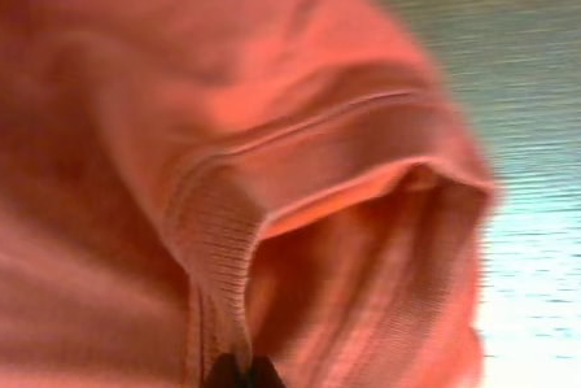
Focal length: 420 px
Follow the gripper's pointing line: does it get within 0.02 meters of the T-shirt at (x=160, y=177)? no
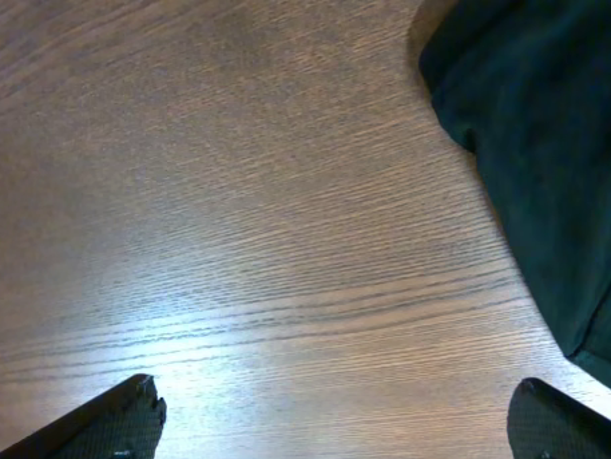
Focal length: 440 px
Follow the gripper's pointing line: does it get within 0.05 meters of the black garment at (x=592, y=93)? no
